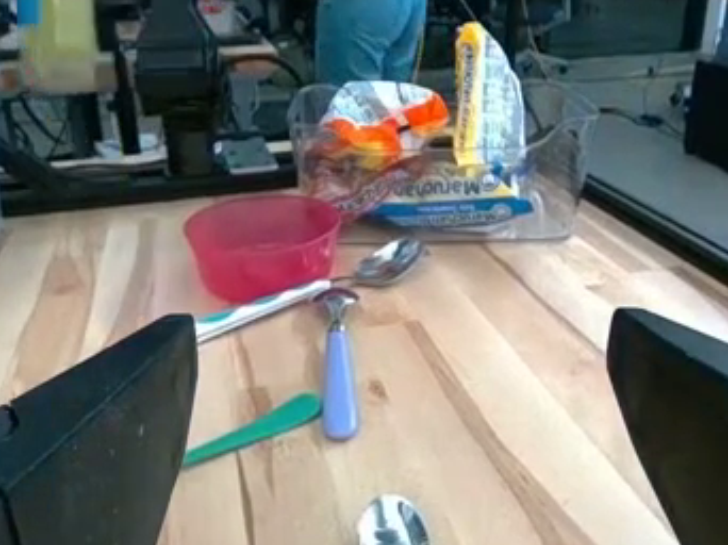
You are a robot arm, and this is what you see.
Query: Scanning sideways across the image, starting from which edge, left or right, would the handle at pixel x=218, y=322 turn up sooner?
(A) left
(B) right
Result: A
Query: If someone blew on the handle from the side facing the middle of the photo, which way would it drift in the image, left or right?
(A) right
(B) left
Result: B
